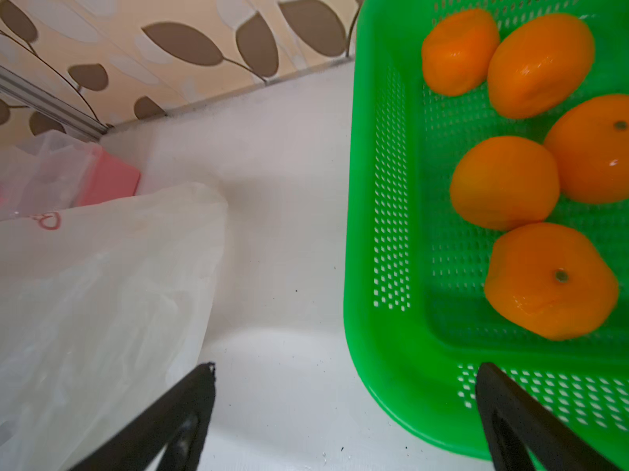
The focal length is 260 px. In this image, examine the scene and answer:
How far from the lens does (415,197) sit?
0.267 metres

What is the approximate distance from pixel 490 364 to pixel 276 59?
0.462m

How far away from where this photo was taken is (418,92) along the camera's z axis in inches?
11.70

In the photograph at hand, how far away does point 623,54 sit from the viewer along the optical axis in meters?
0.209

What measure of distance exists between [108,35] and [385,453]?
63.1 centimetres

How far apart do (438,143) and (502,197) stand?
110 millimetres

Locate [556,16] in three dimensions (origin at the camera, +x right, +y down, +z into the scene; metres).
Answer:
(0.189, -0.159, 0.183)

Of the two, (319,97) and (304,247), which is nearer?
(304,247)

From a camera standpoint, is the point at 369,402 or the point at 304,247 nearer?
the point at 369,402

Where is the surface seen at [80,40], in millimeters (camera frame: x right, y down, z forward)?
(-373, -292, 461)

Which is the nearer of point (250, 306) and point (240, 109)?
point (250, 306)

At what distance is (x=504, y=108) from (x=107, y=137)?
0.798 meters

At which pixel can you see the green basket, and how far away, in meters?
[361,245], 0.192 meters

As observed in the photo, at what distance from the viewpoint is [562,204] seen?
205mm

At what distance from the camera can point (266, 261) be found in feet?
1.132

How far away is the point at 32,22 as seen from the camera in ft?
1.480

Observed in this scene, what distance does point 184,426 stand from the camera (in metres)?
0.087

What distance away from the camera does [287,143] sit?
0.394 m
